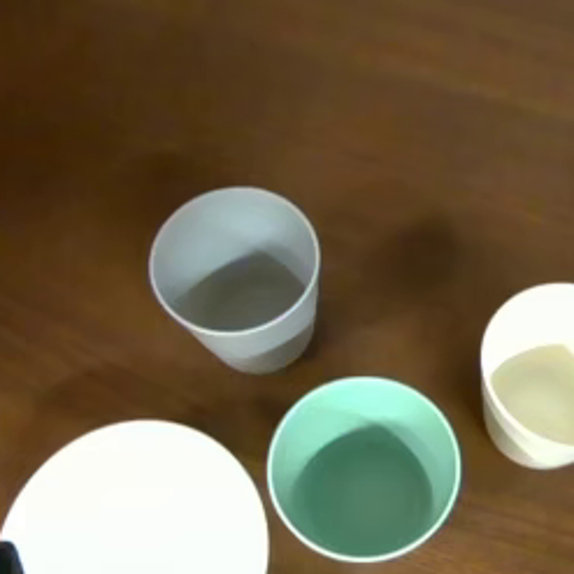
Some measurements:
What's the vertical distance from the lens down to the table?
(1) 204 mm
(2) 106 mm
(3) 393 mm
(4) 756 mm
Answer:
(3) 393 mm
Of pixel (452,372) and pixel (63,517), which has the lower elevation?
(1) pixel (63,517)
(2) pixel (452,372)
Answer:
(2) pixel (452,372)
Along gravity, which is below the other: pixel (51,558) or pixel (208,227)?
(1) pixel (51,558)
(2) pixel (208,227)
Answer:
(1) pixel (51,558)
